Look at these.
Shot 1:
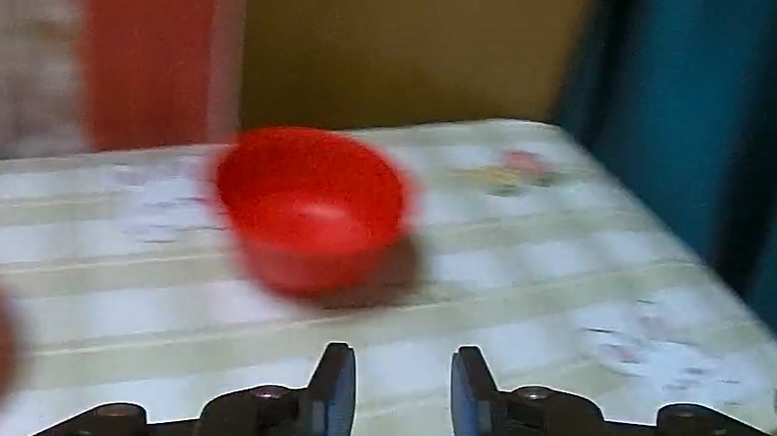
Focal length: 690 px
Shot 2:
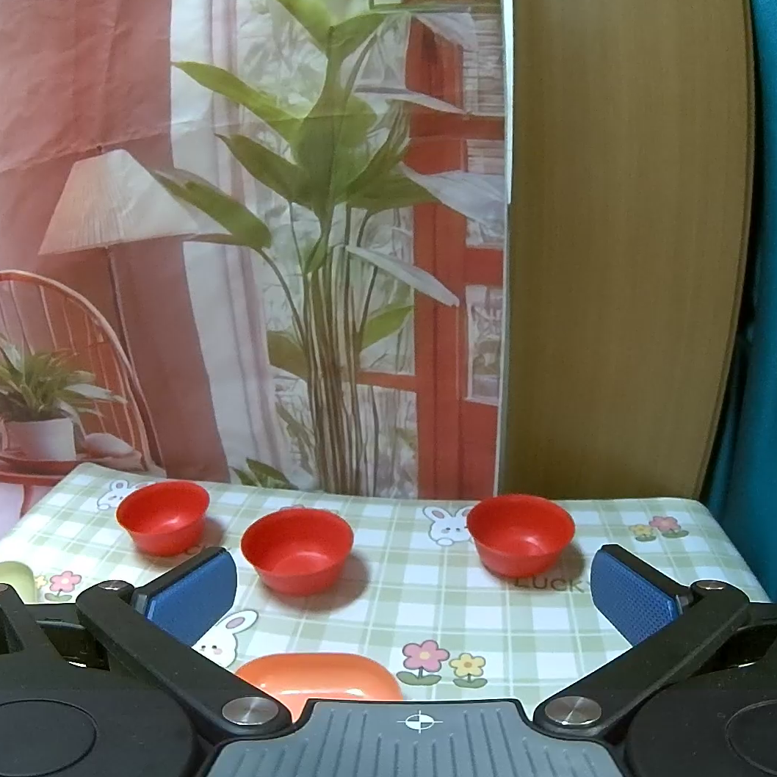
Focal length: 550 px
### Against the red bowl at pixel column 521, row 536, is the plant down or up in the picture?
Up.

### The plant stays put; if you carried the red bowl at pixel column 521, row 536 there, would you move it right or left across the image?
Left.

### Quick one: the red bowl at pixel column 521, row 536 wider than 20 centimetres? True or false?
False.

